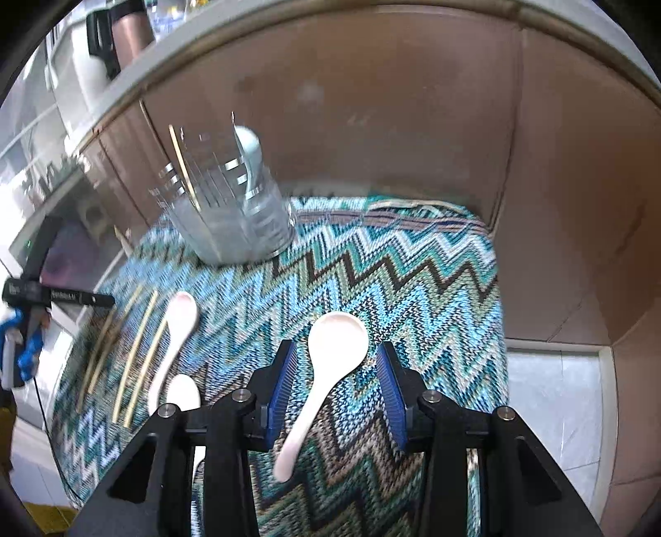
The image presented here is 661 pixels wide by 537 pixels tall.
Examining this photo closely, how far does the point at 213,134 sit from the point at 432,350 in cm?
41.9

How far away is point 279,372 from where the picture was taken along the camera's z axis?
0.301 feet

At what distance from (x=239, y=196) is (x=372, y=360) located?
19.3 centimetres

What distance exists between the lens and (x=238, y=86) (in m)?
0.249

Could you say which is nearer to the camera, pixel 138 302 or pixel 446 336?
pixel 446 336

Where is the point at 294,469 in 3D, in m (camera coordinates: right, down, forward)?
(-0.032, 0.144, 0.155)

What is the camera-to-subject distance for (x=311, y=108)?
0.867 ft

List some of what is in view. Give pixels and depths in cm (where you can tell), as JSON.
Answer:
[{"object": "clear holder", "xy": [227, 207]}, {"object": "white spoon", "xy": [326, 368], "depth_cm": 19.8}, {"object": "zigzag-woven cloth", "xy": [413, 281], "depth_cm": 24.4}]

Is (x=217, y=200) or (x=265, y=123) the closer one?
(x=217, y=200)

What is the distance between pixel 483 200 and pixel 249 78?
0.359 m

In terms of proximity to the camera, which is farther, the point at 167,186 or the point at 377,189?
the point at 377,189

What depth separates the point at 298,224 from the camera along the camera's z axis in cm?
33.1

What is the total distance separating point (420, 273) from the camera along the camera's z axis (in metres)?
0.249

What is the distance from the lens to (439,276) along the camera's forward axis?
242 mm

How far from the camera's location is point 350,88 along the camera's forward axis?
23.3 centimetres

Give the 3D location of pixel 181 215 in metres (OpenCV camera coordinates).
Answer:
(-0.173, -0.074, 0.241)

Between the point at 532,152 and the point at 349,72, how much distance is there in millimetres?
244

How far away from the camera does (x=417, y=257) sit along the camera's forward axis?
262 mm
